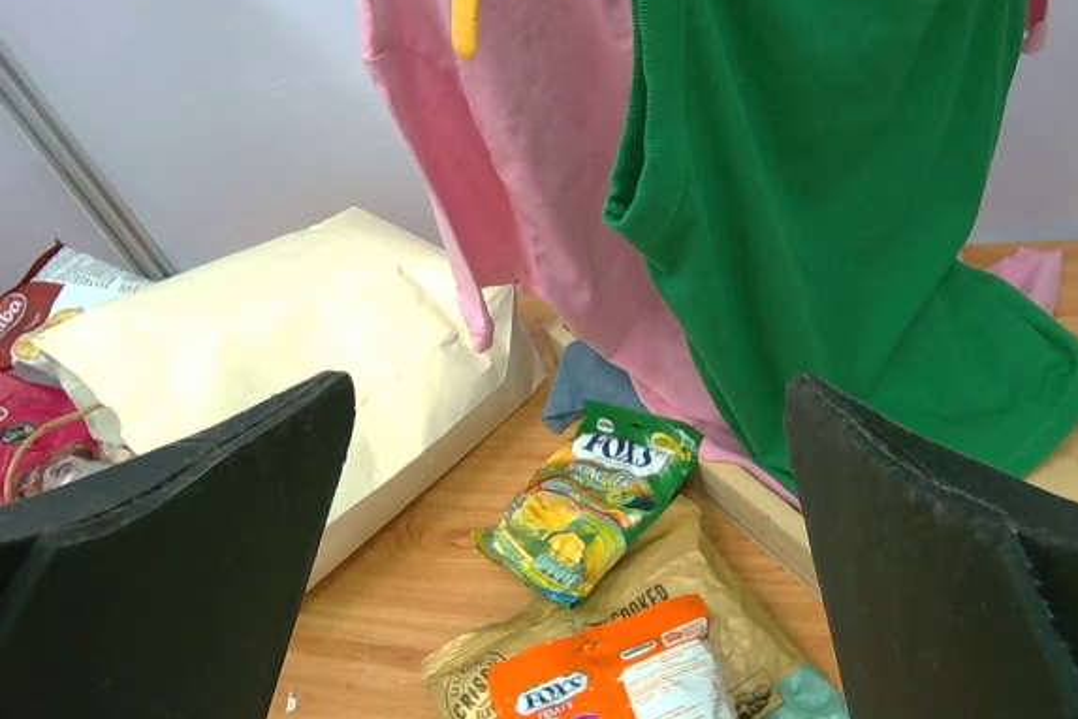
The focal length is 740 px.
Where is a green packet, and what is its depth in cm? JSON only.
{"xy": [608, 484], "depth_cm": 52.6}
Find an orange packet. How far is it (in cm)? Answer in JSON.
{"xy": [633, 686], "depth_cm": 40.5}
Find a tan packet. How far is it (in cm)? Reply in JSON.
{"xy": [674, 559], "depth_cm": 47.4}
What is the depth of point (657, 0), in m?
0.276
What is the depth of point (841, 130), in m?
0.375
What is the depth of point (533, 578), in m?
0.470
